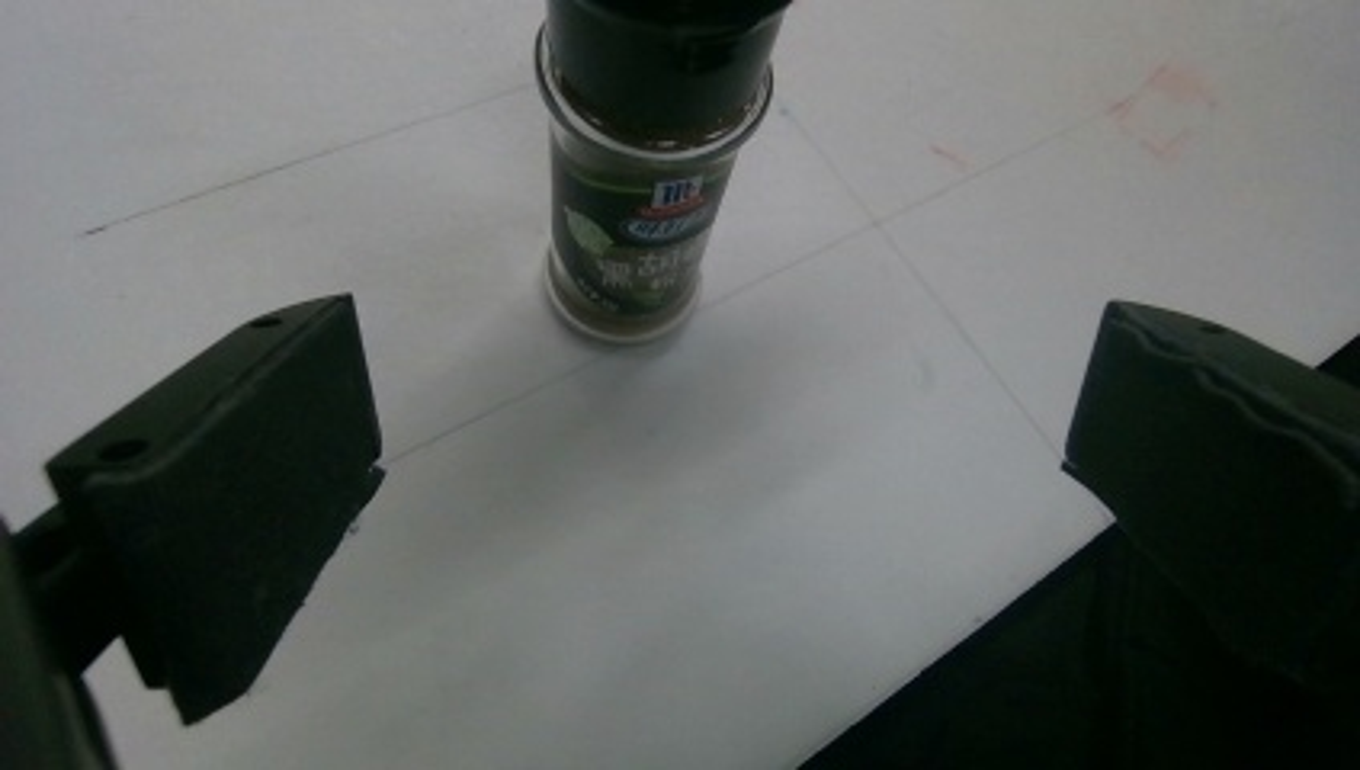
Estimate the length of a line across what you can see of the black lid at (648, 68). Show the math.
Real span: about 3.4 cm
Edges: (556, 68), (765, 68)
Span in the image = 765 - 556 = 209 px
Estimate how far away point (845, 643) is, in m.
0.164
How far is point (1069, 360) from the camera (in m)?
0.206
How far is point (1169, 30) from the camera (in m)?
0.274
